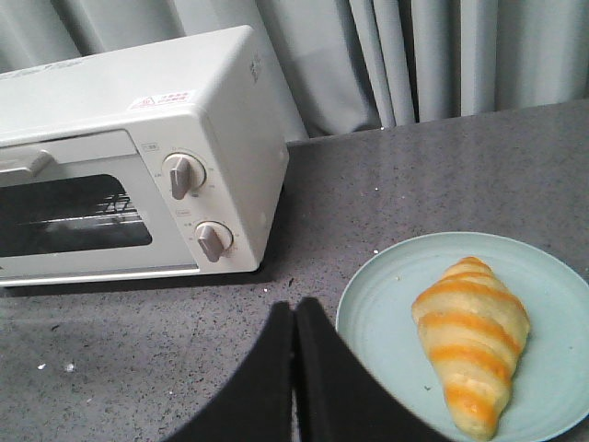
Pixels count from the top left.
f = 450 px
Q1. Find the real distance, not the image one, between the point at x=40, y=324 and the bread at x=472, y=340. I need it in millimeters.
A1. 444

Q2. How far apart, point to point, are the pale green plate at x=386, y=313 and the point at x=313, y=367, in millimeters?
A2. 334

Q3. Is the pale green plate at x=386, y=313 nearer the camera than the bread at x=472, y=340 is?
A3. no

